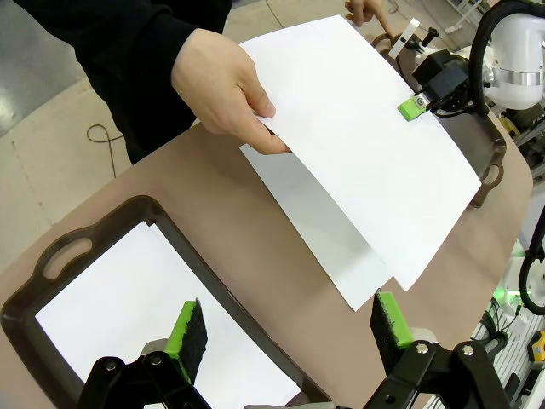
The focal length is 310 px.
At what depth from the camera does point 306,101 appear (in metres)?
0.30

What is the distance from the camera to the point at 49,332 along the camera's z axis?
30.3cm

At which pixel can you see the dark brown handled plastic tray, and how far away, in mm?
(215, 282), 365 mm

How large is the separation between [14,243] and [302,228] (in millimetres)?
1349

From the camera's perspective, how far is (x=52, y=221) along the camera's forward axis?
111.7cm

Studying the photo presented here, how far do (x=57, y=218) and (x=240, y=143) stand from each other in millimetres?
1131

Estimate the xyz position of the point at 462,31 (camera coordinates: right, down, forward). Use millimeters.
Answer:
(2176, -2005, 2602)

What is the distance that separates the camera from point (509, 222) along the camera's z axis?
22.47 inches

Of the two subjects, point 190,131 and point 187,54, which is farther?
point 190,131

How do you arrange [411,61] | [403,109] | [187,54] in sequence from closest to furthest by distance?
1. [187,54]
2. [403,109]
3. [411,61]

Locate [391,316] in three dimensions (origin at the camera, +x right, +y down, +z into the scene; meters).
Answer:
(0.049, 0.044, 0.114)

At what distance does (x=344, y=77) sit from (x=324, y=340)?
1.116 ft

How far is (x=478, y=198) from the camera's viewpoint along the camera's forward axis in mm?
530

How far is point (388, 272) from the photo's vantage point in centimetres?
45.3

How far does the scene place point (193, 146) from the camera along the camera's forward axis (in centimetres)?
43.4

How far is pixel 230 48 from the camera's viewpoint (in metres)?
0.25

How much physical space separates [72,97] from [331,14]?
1.85m

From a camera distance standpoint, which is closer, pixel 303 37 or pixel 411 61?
pixel 303 37
